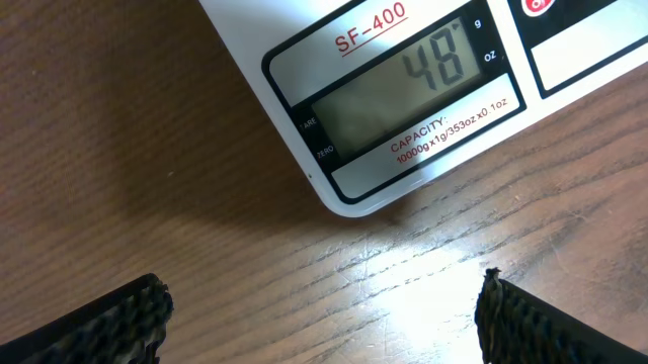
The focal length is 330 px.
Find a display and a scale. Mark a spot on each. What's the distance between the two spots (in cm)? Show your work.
Display: pixel (430, 70), depth ≈ 10.2 cm
Scale: pixel (397, 82), depth ≈ 10.2 cm
Difference in the image plane ≈ 1.1 cm
Depth difference = 10.2 - 10.2 = 0.0 cm
Straight-line distance = √(difference in the image plane² + depth difference²) = √(1.1² + 0.0²) = 1.1 cm
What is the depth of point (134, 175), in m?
0.13
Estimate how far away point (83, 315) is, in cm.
6.8
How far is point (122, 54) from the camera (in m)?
0.12
